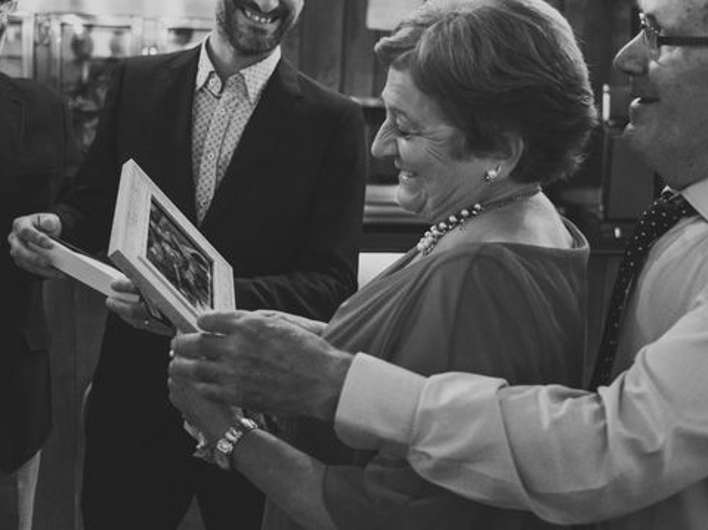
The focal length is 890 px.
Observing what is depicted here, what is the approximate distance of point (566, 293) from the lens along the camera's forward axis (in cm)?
118

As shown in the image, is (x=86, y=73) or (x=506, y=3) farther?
(x=86, y=73)

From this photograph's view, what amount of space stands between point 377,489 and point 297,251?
894mm

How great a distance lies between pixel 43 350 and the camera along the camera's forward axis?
211 cm

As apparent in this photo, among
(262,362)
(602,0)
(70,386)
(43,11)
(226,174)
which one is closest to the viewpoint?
(262,362)

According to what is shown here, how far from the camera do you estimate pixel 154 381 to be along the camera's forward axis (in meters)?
1.88

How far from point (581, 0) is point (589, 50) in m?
0.39

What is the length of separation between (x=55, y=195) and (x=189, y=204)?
440 mm

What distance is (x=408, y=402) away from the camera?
103 centimetres

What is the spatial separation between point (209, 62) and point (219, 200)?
0.33 meters

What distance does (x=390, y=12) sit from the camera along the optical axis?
641 cm

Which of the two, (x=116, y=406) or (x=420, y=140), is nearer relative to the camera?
(x=420, y=140)

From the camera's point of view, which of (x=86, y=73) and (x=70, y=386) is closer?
(x=70, y=386)

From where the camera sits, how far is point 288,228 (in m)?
1.90

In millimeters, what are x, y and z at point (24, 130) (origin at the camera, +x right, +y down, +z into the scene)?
(-772, -315, 2065)

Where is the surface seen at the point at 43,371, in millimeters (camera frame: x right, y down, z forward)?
(-734, 252, 2105)

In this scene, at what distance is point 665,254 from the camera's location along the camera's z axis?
3.88 ft

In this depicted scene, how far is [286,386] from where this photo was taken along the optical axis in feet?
3.53

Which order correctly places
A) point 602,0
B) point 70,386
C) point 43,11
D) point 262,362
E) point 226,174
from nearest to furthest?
1. point 262,362
2. point 226,174
3. point 70,386
4. point 43,11
5. point 602,0

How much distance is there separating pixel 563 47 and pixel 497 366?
418 millimetres

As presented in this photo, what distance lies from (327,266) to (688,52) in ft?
3.22

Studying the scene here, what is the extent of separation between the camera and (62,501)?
2525 mm

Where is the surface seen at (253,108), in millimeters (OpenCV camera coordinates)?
(-218, -339, 1923)
